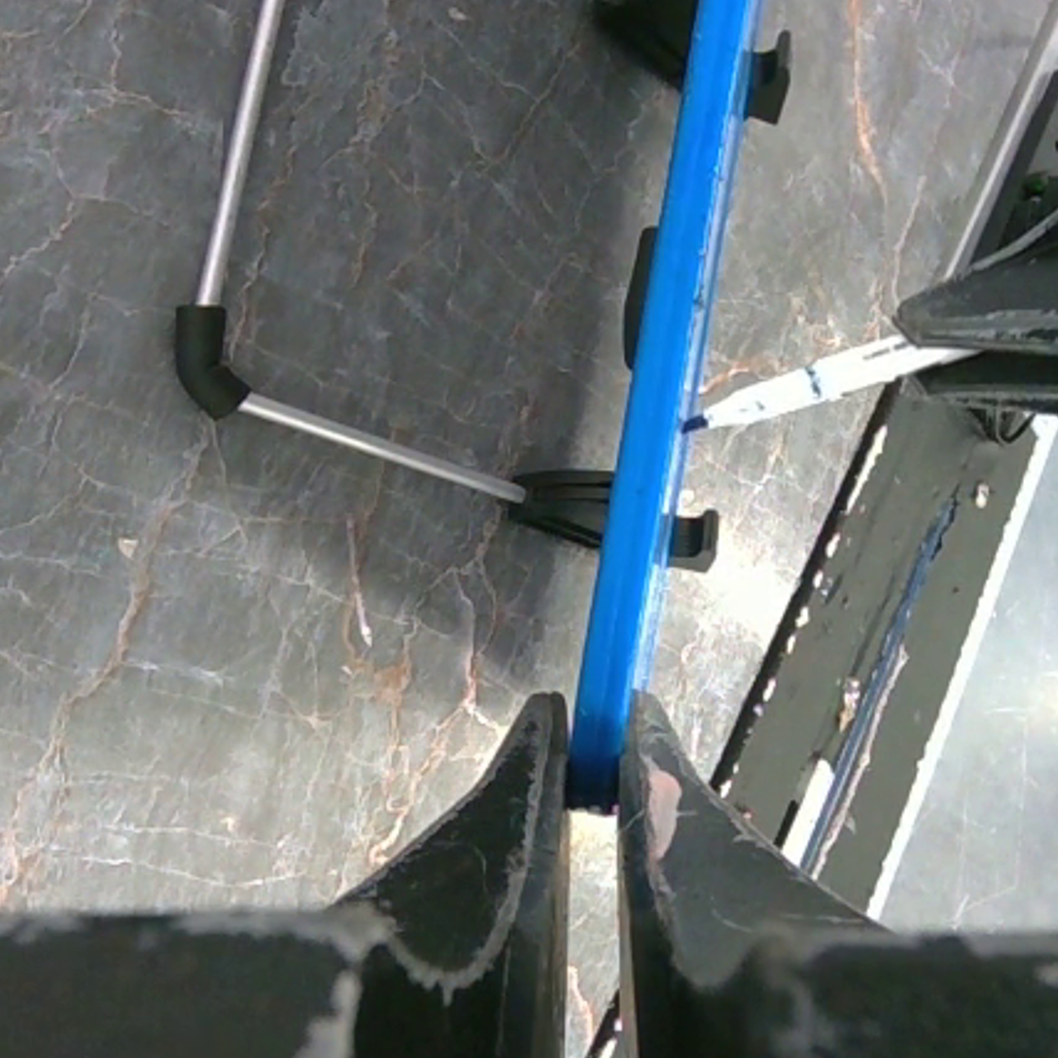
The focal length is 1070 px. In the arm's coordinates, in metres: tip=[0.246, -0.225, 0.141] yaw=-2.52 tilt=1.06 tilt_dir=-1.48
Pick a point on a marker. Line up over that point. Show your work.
Marker: pixel (893, 358)
Where the gripper would land: (208, 653)
Gap right in the picture ≈ 0.113 m
Gap up in the picture ≈ 0.067 m
Picture right, in the arm's axes = (cos(yaw), sin(yaw)) = (cos(-2.52), sin(-2.52)) = (-0.813, -0.582)
Picture up, in the arm's axes = (-sin(yaw), cos(yaw)) = (0.582, -0.813)
Move = gap right × picture right + gap up × picture up = 0.113 × (-0.813, -0.582) + 0.067 × (0.582, -0.813) = (-0.053, -0.120) m
Goal = tip + move = (0.246, -0.225) + (-0.053, -0.120) = (0.193, -0.345) m
Distance to move = √((-0.053)² + (-0.120)²) = 0.131 m
Lined up already (within 0.02 m)? 0.131 ≥ 0.02, so no
